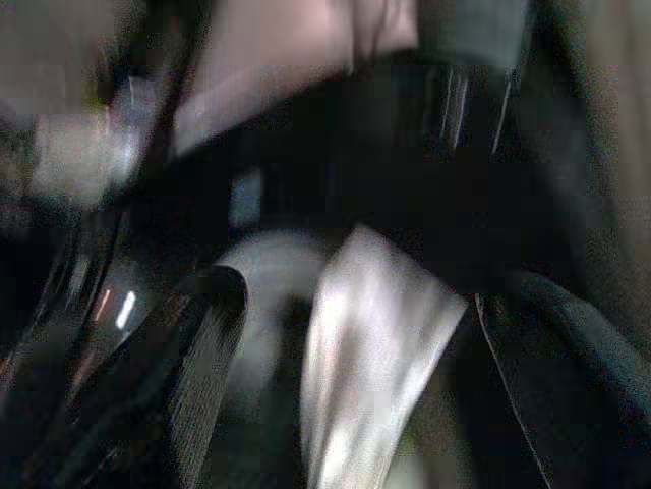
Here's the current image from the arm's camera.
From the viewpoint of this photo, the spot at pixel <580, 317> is 0.072 m away.
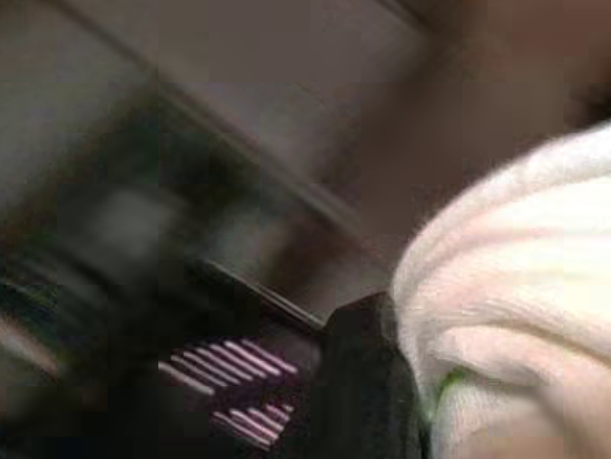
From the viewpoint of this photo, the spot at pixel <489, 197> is 0.081 m away.
